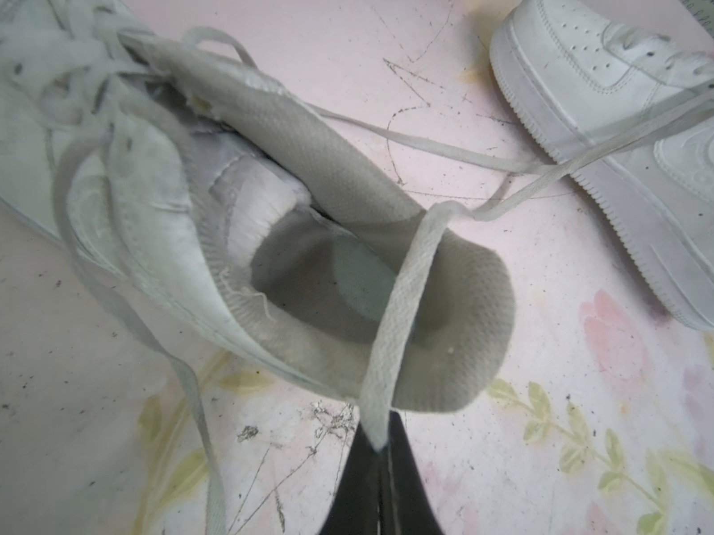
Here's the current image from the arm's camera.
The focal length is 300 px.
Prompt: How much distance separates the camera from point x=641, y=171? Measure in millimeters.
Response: 186

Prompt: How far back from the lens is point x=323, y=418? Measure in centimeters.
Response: 16.8

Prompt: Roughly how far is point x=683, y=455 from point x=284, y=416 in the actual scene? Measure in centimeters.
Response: 29.2

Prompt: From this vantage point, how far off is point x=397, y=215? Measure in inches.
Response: 4.4

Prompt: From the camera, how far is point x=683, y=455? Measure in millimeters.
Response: 210

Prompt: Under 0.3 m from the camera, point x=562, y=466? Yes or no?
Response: yes

